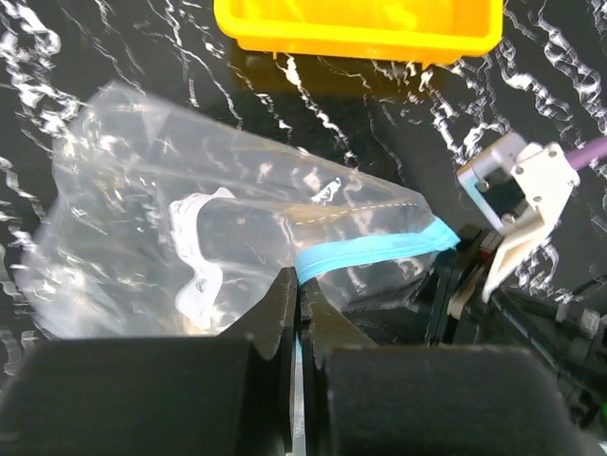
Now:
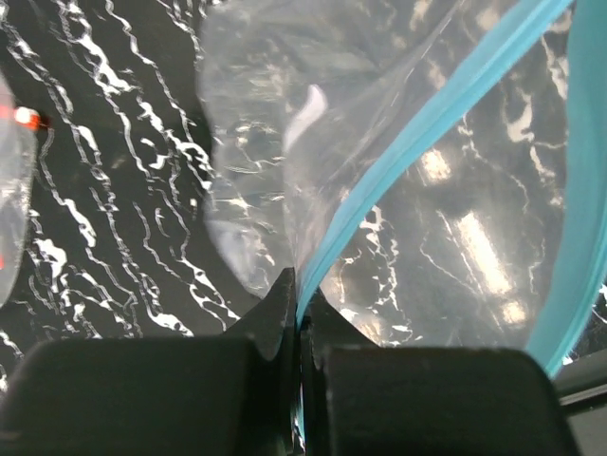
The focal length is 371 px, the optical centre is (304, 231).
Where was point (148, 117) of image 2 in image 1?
[23, 244]
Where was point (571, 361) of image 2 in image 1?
hidden
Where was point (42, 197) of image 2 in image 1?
out of view
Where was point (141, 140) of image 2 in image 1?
[13, 265]
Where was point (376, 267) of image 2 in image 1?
hidden
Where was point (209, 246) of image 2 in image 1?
hidden
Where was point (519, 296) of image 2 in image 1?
hidden
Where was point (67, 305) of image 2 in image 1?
out of view
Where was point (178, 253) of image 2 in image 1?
hidden
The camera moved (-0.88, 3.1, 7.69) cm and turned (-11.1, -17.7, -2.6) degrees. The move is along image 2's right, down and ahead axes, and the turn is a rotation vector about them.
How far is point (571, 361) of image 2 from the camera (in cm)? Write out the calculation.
In image 1: hidden, so can't triangulate
Estimated depth ~ 28.3 cm
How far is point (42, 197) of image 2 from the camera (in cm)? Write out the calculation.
In image 1: out of view, so can't triangulate
Estimated depth ~ 36.7 cm
